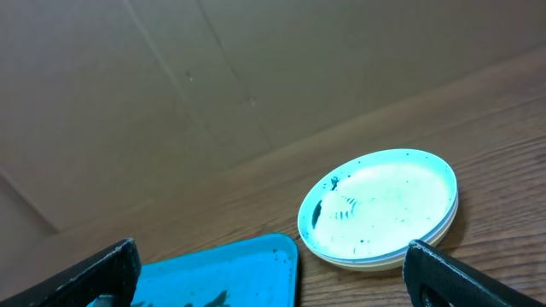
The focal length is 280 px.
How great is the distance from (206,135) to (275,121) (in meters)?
0.174

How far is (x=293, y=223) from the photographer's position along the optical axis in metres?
0.401

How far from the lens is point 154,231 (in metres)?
0.586

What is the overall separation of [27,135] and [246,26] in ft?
2.203

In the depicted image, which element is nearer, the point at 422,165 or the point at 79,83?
the point at 422,165

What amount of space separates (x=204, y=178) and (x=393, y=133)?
0.458 metres

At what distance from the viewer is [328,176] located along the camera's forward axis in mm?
416

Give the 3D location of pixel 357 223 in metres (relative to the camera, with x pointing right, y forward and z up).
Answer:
(0.102, 0.326, -0.083)

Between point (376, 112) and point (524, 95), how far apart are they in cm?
22.9

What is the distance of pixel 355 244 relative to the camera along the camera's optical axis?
30.0 centimetres

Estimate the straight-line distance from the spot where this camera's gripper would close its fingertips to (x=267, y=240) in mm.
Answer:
293

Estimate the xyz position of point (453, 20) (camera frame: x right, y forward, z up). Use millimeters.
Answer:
(327, 489, 235)

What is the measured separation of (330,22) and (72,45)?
21.93 inches

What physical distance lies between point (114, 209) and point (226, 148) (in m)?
0.428

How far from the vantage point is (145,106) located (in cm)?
65.2

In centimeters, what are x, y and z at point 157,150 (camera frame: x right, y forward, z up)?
(-28.9, 70.6, 0.5)

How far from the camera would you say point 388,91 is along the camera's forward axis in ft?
1.843

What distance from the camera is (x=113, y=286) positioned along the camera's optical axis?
81 mm

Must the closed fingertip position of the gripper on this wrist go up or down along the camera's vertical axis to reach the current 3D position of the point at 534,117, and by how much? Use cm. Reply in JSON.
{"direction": "up", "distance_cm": 8.0}

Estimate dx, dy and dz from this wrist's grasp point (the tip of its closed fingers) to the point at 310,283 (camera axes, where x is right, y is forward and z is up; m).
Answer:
(0.044, 0.205, -0.108)

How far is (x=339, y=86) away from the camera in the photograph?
0.570 m

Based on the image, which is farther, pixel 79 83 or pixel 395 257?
pixel 79 83

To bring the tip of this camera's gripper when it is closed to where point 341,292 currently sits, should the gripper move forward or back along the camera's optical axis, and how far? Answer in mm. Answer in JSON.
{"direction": "forward", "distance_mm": 181}

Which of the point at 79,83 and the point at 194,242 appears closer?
the point at 194,242

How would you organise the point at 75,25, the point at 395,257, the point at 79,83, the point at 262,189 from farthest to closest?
the point at 79,83, the point at 75,25, the point at 262,189, the point at 395,257

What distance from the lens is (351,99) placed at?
0.579 metres

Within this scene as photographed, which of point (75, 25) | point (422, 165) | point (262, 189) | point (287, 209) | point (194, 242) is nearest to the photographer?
point (422, 165)
